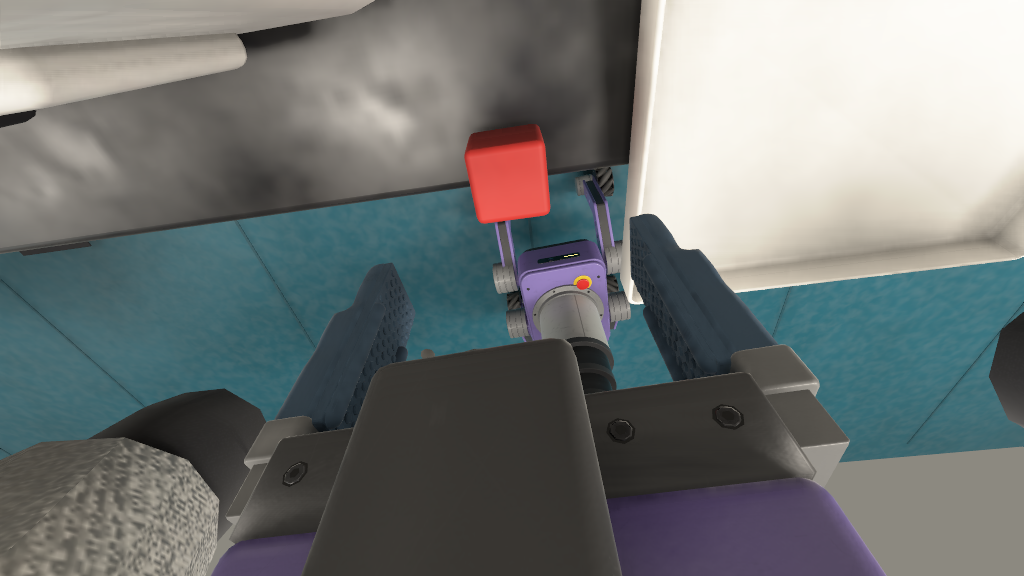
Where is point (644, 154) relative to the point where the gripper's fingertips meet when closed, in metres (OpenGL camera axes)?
(0.087, 0.080, -0.093)

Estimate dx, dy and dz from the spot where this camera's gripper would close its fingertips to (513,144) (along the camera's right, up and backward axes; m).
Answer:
(0.000, 0.081, -0.078)

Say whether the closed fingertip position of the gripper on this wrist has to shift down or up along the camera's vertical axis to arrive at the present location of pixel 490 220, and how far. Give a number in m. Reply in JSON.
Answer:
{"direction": "up", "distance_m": 0.039}

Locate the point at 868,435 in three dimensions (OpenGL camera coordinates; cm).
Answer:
(200.6, -83.0, -213.5)

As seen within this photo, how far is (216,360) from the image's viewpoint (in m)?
1.701

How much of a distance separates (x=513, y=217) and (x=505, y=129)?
0.063 meters

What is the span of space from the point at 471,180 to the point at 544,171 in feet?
0.157

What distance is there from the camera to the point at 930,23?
0.232m

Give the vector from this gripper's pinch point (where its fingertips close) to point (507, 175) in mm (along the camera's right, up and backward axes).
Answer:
(-4, 65, -87)

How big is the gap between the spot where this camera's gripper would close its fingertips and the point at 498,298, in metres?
1.367

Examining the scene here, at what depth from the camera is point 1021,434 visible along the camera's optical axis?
7.069 feet

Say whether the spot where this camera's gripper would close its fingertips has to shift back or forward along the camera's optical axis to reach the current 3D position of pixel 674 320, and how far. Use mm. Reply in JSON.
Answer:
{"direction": "back", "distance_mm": 56}

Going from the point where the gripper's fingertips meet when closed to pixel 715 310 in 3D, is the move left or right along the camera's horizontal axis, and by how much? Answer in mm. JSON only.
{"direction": "right", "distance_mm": 51}

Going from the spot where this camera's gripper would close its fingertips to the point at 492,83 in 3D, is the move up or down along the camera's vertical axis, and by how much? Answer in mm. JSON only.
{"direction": "up", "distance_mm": 131}

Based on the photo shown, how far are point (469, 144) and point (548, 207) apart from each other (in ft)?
0.219

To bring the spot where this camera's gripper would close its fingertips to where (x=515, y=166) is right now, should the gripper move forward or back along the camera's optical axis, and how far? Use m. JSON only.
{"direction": "forward", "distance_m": 0.084}

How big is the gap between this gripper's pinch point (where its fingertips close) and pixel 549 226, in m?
1.208

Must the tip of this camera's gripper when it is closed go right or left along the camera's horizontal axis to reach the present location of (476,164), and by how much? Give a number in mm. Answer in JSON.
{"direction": "left", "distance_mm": 23}

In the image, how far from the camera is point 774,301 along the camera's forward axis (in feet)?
5.107

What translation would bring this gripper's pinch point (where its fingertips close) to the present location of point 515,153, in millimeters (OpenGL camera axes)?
(1, 76, -79)
